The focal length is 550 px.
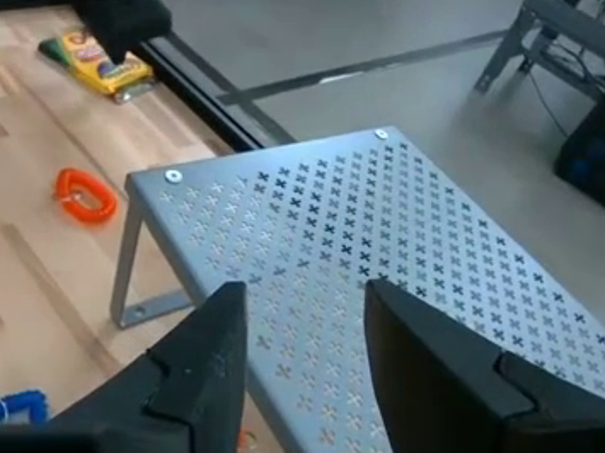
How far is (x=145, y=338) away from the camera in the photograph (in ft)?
1.26

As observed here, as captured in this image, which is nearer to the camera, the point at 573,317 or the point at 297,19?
the point at 573,317

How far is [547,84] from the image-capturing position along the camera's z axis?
3258 mm

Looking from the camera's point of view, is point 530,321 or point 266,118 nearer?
point 530,321

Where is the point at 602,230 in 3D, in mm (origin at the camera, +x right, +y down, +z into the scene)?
(1253, 17, 2417)

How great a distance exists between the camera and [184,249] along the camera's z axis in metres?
0.27

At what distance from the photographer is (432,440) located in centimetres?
7.6

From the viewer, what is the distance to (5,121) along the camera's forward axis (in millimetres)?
480

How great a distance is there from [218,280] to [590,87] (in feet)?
9.87

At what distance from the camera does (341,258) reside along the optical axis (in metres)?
0.31

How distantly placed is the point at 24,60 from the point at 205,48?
1944 mm

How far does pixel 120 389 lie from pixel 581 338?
32.1cm

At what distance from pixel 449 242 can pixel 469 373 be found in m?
0.29

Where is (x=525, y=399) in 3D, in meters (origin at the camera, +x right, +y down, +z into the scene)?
(0.025, 0.019, 0.063)

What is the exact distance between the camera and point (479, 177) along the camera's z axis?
2.39 meters

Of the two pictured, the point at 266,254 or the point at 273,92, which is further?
the point at 273,92

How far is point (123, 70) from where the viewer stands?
0.58m

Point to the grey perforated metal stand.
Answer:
(409,283)
